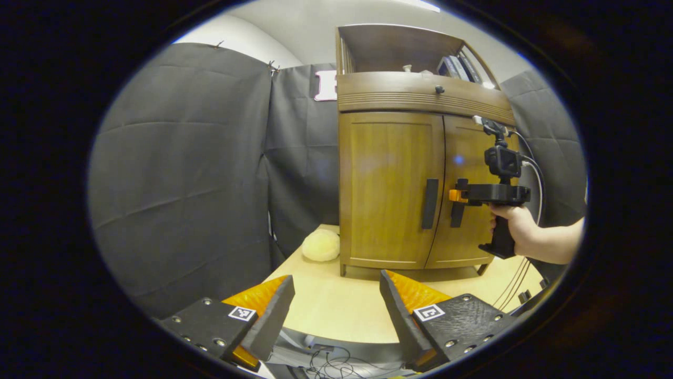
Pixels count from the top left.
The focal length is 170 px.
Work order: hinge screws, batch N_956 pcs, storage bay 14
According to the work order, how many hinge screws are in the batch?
The batch contains N_956 pcs of hinge screws.

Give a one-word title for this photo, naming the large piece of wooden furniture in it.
Cabinet

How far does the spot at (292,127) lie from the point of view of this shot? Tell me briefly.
About 799 mm from the camera.

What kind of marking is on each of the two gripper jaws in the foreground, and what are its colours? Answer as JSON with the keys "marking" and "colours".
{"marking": "square printed tag", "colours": ["black", "white"]}

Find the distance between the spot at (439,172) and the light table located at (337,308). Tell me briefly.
About 470 mm.

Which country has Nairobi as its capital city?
Nairobi is the capital city of Kenya.

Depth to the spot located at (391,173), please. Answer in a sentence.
The camera is 365 mm from the spot located at (391,173).

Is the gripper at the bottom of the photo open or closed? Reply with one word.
Open

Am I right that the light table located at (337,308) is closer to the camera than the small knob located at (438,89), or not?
No.

